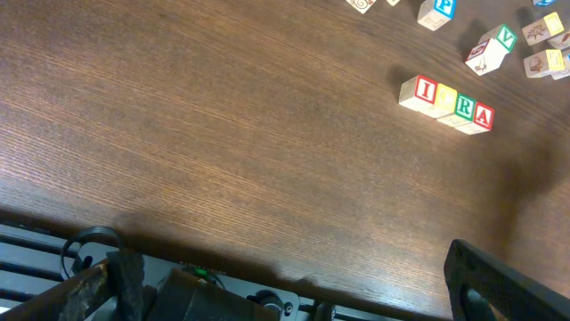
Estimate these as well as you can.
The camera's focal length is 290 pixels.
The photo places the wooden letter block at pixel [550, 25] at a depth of 42.1 cm.
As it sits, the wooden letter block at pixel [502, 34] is 3.1 cm tall.
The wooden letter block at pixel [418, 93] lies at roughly 34.3 cm from the camera.
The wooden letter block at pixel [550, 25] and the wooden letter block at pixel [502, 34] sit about 9.9 cm from each other.
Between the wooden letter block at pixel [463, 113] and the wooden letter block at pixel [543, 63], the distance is 18.4 cm.
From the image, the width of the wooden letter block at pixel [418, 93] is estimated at 3.9 cm.
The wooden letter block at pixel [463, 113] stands 3.1 cm high.
